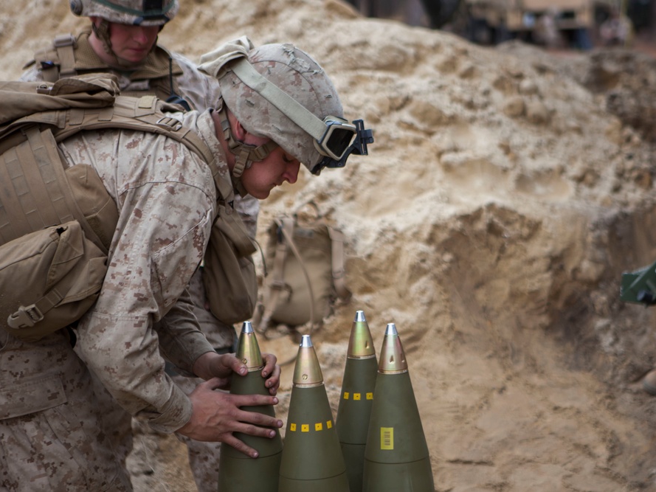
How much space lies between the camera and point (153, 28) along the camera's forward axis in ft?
11.3

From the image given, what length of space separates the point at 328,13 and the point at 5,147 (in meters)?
4.47

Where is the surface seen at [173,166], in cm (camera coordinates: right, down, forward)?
(-43, -22, 214)

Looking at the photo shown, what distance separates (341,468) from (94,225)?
39.4 inches

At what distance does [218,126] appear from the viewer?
7.75 feet

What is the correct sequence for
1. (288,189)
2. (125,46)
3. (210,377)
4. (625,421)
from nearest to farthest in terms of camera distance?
(210,377) < (125,46) < (625,421) < (288,189)

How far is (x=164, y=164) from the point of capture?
7.02 ft

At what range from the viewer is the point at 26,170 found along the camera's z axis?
2.18 metres

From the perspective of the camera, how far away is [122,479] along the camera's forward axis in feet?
8.44

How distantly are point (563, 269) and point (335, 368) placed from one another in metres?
1.69

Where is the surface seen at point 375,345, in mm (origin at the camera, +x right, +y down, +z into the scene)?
(270, 561, 4305)

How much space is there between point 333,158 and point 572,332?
301cm

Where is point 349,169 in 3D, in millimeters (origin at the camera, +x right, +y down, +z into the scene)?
(144, -516, 5143)

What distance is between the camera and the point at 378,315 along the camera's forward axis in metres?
4.55

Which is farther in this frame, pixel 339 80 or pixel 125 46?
pixel 339 80

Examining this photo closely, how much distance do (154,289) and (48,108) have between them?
0.64m

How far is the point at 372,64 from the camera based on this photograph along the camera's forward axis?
229 inches

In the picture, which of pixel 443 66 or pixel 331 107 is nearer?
pixel 331 107

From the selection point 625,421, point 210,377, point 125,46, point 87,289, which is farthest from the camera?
point 625,421

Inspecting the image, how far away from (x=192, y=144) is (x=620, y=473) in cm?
270

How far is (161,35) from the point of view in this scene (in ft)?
20.3

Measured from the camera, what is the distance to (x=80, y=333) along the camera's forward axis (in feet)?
6.93

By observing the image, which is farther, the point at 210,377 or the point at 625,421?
the point at 625,421
